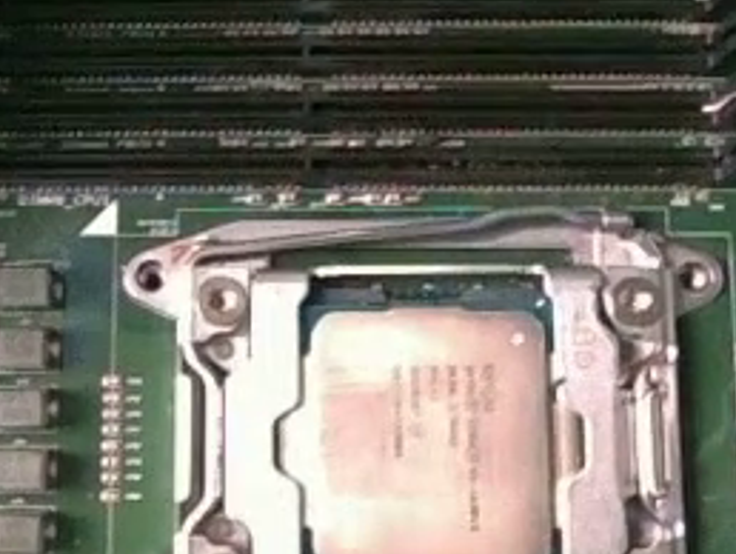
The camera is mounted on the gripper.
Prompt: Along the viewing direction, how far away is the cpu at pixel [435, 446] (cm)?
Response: 18.7 cm

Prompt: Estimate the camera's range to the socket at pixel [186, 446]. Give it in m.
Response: 0.187 m

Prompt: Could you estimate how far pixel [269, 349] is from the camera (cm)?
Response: 18.8 cm

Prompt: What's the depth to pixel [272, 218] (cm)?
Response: 20.0 cm

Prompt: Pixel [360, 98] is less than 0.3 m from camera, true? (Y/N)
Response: Y

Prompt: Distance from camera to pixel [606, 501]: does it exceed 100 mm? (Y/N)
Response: Y

